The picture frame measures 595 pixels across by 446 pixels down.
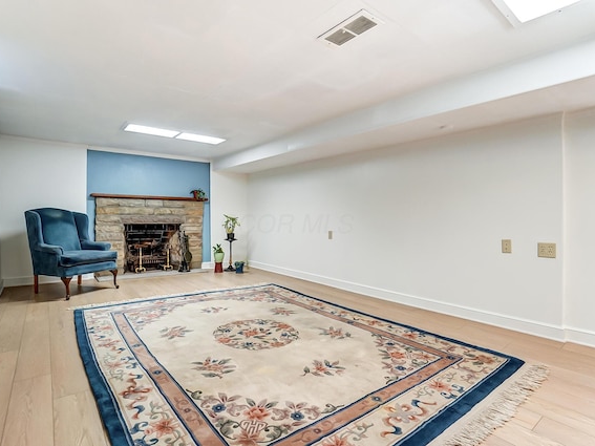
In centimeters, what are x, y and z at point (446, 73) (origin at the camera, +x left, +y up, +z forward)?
(-119, 120, 266)

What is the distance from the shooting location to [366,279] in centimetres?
437

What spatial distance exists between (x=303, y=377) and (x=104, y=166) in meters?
4.96

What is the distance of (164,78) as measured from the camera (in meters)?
2.70

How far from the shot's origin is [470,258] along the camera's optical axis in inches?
133

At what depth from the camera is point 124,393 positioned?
70.1 inches

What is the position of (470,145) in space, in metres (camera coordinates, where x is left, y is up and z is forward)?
(-1.75, 0.79, 3.37)

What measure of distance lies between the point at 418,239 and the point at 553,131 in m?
1.58

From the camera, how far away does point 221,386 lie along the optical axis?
1900 millimetres

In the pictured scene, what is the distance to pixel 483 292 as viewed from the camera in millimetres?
3271

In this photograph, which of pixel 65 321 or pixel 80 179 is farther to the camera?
pixel 80 179

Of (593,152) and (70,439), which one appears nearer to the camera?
(70,439)

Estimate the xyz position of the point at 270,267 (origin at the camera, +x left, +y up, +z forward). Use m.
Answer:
(0.52, -0.83, 6.12)

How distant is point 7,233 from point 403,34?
5.51m

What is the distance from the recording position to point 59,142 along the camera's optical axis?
483 cm

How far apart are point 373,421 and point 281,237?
4389 millimetres

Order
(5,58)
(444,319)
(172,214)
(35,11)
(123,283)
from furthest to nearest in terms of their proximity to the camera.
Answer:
(172,214), (123,283), (444,319), (5,58), (35,11)

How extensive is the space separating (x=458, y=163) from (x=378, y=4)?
2149 mm

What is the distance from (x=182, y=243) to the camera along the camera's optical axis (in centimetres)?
613

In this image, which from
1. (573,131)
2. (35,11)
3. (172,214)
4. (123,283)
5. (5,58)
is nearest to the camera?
(35,11)

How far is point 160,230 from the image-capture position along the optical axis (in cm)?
606

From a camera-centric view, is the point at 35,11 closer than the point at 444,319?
Yes

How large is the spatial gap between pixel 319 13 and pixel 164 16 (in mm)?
904
